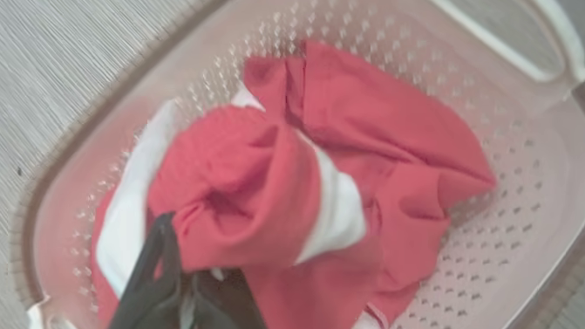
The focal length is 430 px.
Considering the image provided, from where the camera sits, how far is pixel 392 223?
305 millimetres

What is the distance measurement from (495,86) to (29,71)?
416 millimetres

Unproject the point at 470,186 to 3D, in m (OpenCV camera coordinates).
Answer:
(0.117, 0.015, 0.317)

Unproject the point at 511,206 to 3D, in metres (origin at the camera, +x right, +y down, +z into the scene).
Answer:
(0.131, 0.026, 0.290)

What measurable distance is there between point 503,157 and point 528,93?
0.05m

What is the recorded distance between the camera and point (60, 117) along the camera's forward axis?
396mm

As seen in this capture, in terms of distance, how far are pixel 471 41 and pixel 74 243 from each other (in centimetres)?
27.3

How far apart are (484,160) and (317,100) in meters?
0.12

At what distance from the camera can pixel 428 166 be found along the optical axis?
0.32 meters

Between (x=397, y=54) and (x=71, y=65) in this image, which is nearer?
(x=397, y=54)

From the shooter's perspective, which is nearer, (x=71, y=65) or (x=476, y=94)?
(x=476, y=94)

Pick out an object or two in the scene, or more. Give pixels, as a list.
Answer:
- red clothing (247, 196)

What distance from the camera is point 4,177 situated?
0.38 metres

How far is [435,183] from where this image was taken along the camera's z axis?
0.31 m

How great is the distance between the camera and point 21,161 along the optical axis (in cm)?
38.3

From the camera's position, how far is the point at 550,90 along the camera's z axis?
0.818ft

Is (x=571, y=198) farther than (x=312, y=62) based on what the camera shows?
No

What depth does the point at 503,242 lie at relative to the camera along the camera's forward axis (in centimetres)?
28.0
